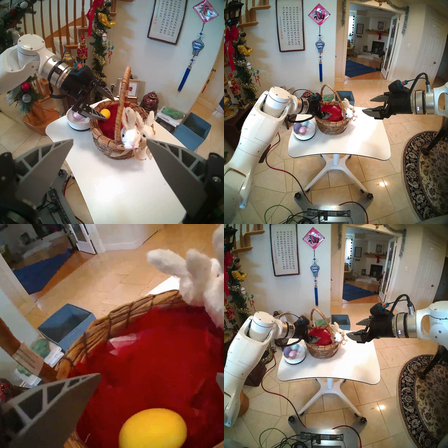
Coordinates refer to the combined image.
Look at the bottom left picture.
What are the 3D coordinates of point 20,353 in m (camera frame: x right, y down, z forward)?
(-0.081, 0.015, 0.167)

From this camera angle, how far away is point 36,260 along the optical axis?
15.236 ft

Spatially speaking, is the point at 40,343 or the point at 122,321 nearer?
the point at 122,321

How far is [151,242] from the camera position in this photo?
2916 millimetres

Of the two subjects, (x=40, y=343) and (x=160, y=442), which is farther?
(x=40, y=343)

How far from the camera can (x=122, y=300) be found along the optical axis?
1990mm

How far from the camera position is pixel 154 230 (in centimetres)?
319.7

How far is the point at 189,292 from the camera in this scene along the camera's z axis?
17.7 centimetres

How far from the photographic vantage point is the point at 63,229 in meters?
3.905

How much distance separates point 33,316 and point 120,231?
191.0 centimetres

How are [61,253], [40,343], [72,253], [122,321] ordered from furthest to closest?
1. [61,253]
2. [72,253]
3. [40,343]
4. [122,321]

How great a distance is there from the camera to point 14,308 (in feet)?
4.299

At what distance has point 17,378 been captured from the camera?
1369 mm

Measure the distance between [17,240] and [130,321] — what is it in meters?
5.997

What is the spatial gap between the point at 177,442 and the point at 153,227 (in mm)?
3788

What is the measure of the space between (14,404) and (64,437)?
28 mm

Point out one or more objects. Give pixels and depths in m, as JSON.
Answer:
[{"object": "yellow egg", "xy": [153, 442], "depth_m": 0.120}]

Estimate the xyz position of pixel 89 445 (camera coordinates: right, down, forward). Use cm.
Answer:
(-2.1, 9.4, 15.6)
